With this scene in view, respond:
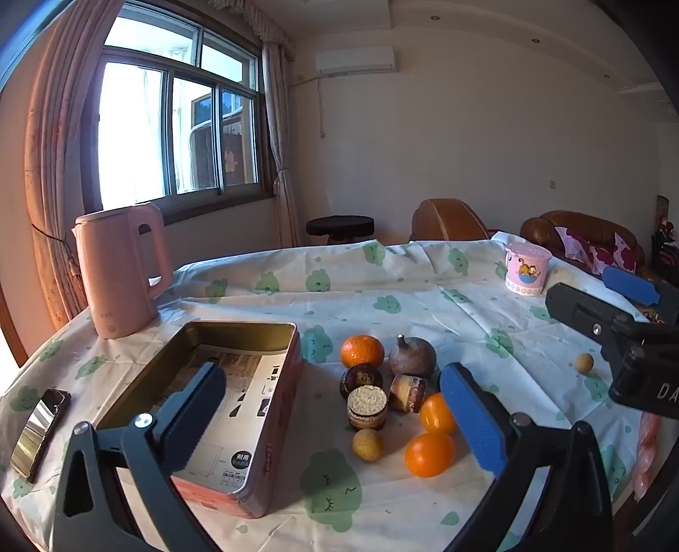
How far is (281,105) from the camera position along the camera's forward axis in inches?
75.83

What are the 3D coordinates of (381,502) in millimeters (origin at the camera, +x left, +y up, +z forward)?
(-34, -146, 133)

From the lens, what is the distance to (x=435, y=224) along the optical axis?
1.431 metres

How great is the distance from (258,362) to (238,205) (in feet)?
5.920

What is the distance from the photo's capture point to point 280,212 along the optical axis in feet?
7.695

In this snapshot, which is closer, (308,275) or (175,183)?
(308,275)

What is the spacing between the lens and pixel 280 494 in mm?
142

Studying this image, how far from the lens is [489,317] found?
1.116 feet

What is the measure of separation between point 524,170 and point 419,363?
2823mm

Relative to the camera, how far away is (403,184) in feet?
7.594

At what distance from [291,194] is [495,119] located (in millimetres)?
2225

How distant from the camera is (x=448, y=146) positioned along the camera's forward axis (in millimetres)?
2042

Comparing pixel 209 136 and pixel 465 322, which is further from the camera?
pixel 209 136

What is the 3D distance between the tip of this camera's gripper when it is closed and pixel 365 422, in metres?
0.094

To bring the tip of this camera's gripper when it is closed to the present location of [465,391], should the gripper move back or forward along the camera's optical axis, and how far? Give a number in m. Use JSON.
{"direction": "back", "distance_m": 0.049}

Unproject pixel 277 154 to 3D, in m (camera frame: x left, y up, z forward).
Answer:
(0.502, 1.241, 2.106)

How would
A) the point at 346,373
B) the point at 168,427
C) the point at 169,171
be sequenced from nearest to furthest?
the point at 168,427, the point at 346,373, the point at 169,171

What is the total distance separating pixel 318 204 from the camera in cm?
258.2

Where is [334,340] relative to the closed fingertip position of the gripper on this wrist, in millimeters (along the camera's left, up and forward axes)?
(-3, -28, 194)

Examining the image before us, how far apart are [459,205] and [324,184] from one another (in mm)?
1500

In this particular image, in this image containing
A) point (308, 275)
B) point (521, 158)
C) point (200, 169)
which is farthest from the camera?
point (521, 158)

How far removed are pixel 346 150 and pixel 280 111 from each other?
0.756m

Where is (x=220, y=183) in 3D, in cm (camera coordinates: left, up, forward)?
(82.4, 79.2, 167.2)

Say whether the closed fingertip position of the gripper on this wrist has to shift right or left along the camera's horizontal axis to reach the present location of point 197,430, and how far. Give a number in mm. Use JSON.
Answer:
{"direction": "left", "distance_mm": 49}

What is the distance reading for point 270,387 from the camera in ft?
0.818

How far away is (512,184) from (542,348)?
2.596 metres
